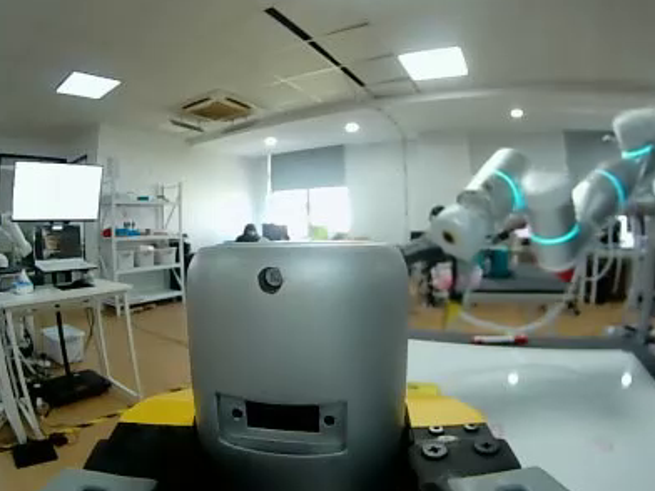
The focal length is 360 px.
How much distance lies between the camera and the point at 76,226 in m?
1.831

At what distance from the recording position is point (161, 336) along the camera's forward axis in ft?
10.337

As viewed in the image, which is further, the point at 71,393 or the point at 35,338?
the point at 35,338

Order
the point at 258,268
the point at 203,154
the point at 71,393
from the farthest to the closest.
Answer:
the point at 203,154, the point at 71,393, the point at 258,268

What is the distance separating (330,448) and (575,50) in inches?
145.45

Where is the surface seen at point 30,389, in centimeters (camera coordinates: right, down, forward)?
(-185.2, 93.2, 150.3)

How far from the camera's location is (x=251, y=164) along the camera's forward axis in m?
6.022

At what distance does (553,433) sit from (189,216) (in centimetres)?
539.7

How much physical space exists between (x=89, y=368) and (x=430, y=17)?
12.315 feet

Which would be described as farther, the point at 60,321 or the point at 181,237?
the point at 181,237

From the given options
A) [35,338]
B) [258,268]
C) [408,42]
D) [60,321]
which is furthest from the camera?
[408,42]

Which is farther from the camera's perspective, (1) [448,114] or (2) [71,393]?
(1) [448,114]

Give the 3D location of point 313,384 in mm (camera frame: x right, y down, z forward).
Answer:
(-3, 29, 70)

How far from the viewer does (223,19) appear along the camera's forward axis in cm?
219.0

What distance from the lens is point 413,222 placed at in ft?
16.304

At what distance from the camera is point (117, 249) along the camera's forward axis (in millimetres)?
4004

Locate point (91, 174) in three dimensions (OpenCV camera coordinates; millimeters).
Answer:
(-1469, -443, 1821)

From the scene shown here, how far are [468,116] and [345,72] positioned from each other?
6.165 feet

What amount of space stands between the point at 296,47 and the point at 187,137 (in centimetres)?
300.2

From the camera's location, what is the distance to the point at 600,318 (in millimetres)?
2943

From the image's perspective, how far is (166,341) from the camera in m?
3.000

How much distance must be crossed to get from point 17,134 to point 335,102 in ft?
15.301

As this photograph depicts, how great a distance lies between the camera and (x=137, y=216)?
174.46 inches
